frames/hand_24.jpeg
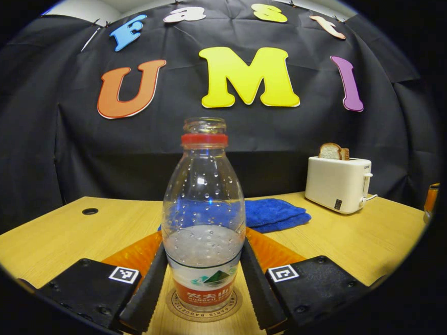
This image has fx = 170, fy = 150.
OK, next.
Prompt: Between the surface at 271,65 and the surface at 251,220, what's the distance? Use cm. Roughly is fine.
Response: roughly 57 centimetres

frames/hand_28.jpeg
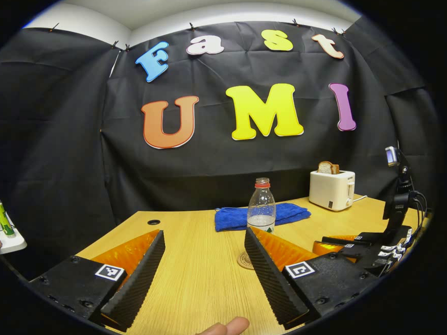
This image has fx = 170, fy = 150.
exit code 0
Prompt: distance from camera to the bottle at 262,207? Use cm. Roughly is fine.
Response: roughly 29 centimetres

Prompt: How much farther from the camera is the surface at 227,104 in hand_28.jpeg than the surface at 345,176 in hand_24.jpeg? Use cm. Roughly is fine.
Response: 37 centimetres

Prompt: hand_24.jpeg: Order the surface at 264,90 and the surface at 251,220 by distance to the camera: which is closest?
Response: the surface at 251,220

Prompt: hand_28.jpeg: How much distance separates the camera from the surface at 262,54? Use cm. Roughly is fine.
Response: roughly 67 centimetres

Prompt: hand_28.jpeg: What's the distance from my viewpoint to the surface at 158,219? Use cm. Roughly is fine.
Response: roughly 58 centimetres

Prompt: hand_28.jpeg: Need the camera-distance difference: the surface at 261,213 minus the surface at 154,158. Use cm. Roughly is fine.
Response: roughly -41 centimetres

